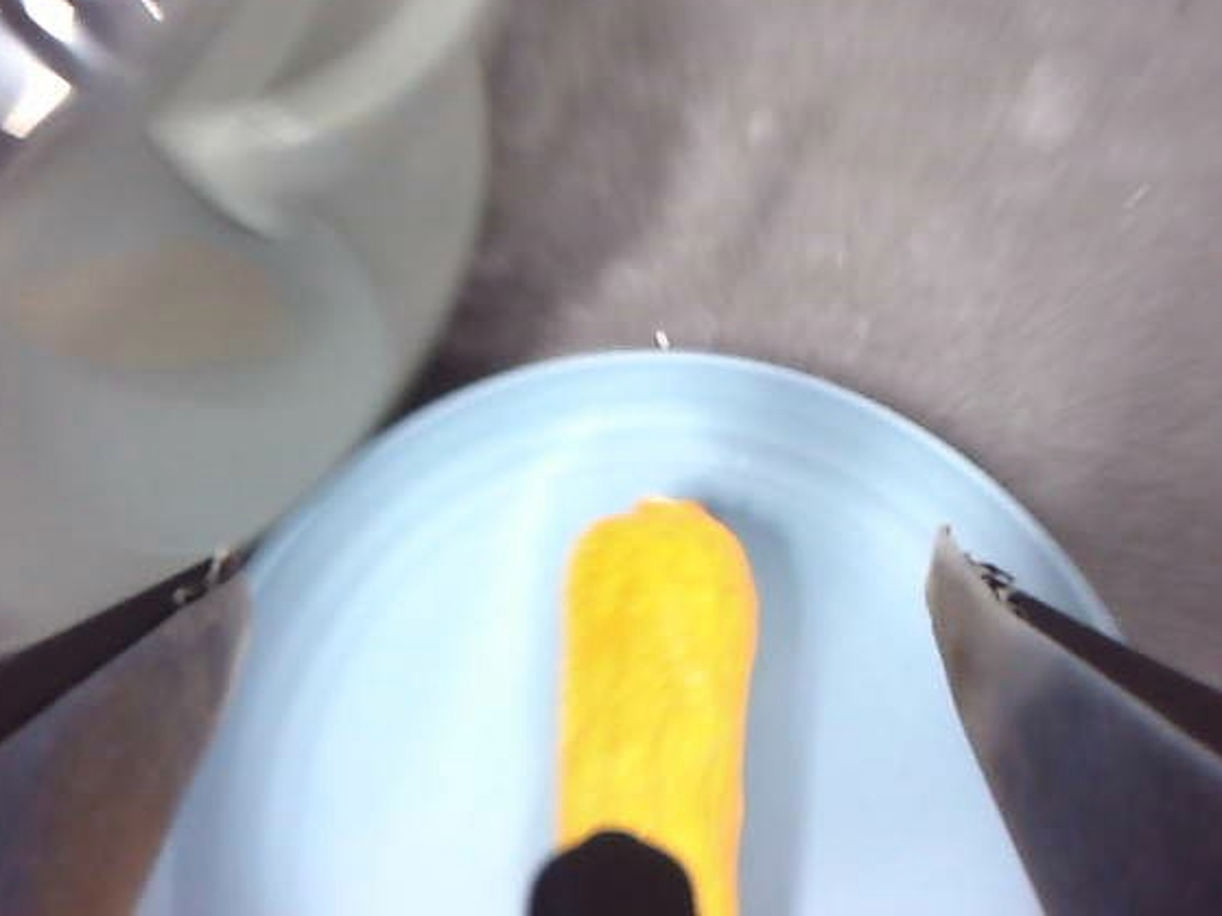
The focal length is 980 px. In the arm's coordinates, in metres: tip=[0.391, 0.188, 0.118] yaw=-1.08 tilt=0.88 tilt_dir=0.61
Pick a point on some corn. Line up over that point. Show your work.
Corn: at (656, 678)
Where the gripper would land: (639, 687)
Error right in the picture ~ 0.003 m
Error up in the picture ~ 0.002 m
Picture right, in the arm's axes = (cos(yaw), sin(yaw)) = (cos(-1.08), sin(-1.08)) = (0.471, -0.882)
Picture up, in the arm's axes = (-sin(yaw), cos(yaw)) = (0.882, 0.471)
Move = error right * picture right + error up * picture up = 0.003 * (0.471, -0.882) + 0.002 * (0.882, 0.471) = (0.003, -0.002) m
New position = tip + move = (0.391, 0.188) + (0.003, -0.002) = (0.394, 0.186) m
Length of the move = sqrt(0.003**2 + (-0.002)**2) = 0.004 m
Already lined up (within 0.02 m)? 0.004 < 0.02, so yes
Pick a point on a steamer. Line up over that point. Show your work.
Steamer: at (210, 304)
Where the gripper would land: (639, 687)
Error right in the picture ~ -0.071 m
Error up in the picture ~ 0.055 m
Picture right, in the arm's axes = (cos(yaw), sin(yaw)) = (cos(-1.08), sin(-1.08)) = (0.471, -0.882)
Picture up, in the arm's axes = (-sin(yaw), cos(yaw)) = (0.882, 0.471)
Move = error right * picture right + error up * picture up = -0.071 * (0.471, -0.882) + 0.055 * (0.882, 0.471) = (0.015, 0.089) m
New position = tip + move = (0.391, 0.188) + (0.015, 0.089) = (0.406, 0.277) m
Length of the move = sqrt(0.015**2 + 0.089**2) = 0.090 m
Already lined up (within 0.02 m)? 0.090 >= 0.02, so no
